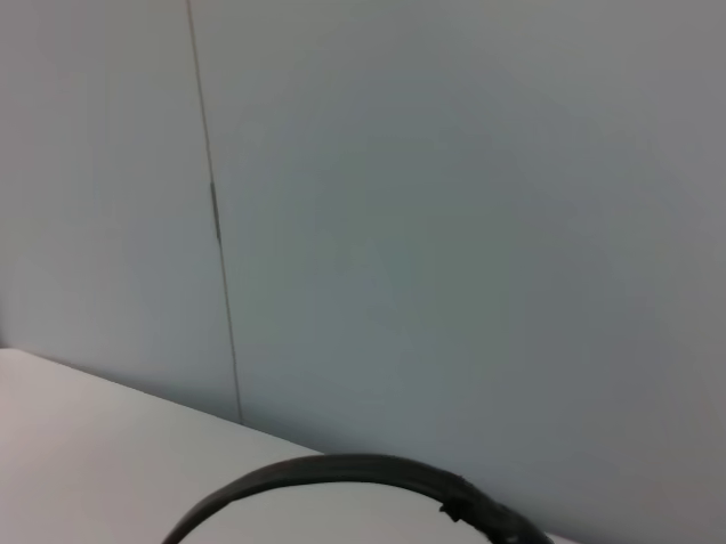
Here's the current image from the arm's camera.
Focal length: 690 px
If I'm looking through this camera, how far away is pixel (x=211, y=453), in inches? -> 21.3
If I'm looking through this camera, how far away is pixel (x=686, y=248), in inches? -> 13.4
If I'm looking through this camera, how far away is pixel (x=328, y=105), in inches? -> 18.1
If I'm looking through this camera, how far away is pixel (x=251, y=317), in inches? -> 22.0
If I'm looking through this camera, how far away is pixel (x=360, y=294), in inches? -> 19.0
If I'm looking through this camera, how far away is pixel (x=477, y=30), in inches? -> 15.0
